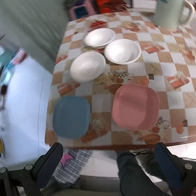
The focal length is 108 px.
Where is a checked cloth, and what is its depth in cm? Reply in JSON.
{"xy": [74, 163], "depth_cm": 83.2}
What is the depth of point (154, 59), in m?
0.379
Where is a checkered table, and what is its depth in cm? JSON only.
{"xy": [155, 50], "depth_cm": 38.5}
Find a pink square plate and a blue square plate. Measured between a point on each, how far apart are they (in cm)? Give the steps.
Pink square plate: pixel (135, 106), depth ~ 34.3 cm
Blue square plate: pixel (71, 116), depth ~ 36.7 cm
Gap in the image plane ~ 22.0 cm
Depth gap = 36.7 - 34.3 = 2.4 cm
Distance = sqrt(gap in the image plane**2 + depth gap**2) = sqrt(22.0**2 + 2.4**2) = 22.1 cm
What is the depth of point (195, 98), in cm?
32.3
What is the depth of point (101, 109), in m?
0.371
